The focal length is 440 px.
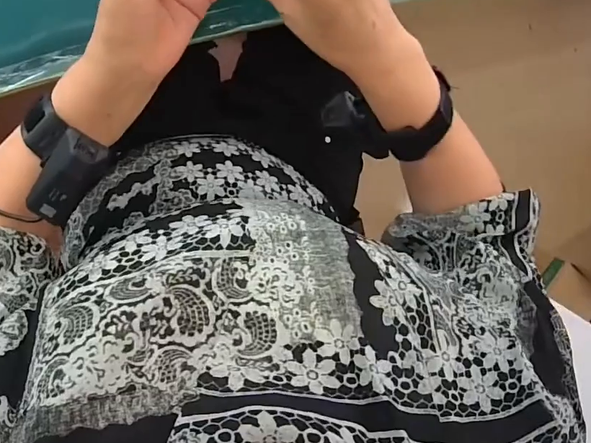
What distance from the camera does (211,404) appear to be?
0.188 m

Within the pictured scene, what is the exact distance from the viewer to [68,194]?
25.3 centimetres

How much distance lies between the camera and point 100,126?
0.890ft

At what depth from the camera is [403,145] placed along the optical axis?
1.076 feet

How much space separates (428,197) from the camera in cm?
35.3

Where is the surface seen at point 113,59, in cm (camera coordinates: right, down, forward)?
(-11.5, -10.4, 25.3)

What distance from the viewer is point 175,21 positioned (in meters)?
0.270

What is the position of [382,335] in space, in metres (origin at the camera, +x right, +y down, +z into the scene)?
(0.050, 0.062, 0.234)

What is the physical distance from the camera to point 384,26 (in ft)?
0.865

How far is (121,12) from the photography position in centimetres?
23.0

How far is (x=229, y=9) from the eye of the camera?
0.344 metres
